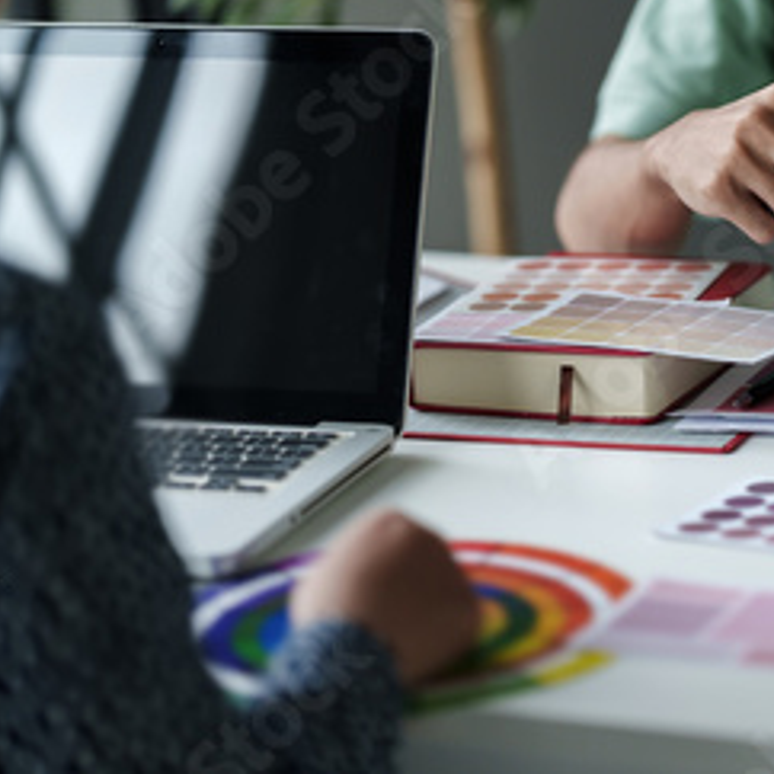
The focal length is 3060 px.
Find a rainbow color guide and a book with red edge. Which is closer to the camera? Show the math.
Rainbow color guide: pixel (500, 650), depth: about 143.9 cm
Book with red edge: pixel (570, 372), depth: about 176.3 cm
Comparison: 143.9 < 176.3
Closer to the camera: rainbow color guide
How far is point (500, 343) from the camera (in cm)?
177.4
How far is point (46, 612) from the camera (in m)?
1.264
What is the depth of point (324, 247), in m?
1.717
